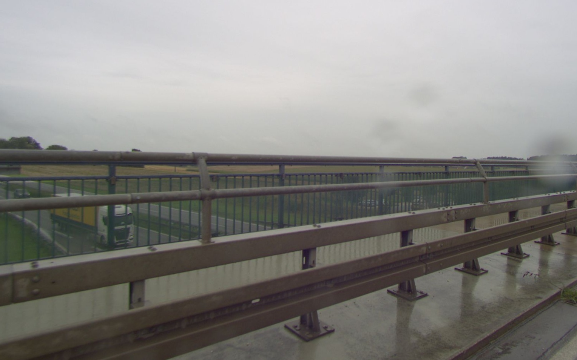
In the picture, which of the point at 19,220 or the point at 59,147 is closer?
the point at 59,147

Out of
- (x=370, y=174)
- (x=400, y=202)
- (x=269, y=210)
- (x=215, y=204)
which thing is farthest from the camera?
(x=400, y=202)

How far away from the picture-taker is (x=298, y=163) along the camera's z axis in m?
6.15

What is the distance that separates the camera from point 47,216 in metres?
4.30

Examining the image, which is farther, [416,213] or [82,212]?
[416,213]

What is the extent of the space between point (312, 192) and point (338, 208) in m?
0.66

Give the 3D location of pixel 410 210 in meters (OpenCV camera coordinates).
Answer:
(2.66, 0.63, 8.02)

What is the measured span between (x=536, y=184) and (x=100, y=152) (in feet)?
45.4

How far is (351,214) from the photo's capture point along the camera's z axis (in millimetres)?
6970

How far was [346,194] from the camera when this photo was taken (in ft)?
22.5

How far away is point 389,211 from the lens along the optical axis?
24.9 feet

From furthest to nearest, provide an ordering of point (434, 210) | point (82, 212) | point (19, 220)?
point (434, 210)
point (82, 212)
point (19, 220)

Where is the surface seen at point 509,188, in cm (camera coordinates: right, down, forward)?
(673, 26, 1102)

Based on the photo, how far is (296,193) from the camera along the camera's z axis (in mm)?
6156

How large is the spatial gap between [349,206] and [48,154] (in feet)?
17.7

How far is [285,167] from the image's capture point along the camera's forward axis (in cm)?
615

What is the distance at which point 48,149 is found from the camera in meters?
2.12

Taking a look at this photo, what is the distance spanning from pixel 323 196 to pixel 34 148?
491 centimetres

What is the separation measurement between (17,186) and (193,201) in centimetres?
190

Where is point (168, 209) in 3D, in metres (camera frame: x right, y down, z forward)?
(-1.54, 0.36, 4.98)

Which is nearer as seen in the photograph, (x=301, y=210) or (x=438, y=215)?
(x=301, y=210)

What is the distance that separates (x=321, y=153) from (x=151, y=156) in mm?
1455

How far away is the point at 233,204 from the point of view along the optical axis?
18.1 feet
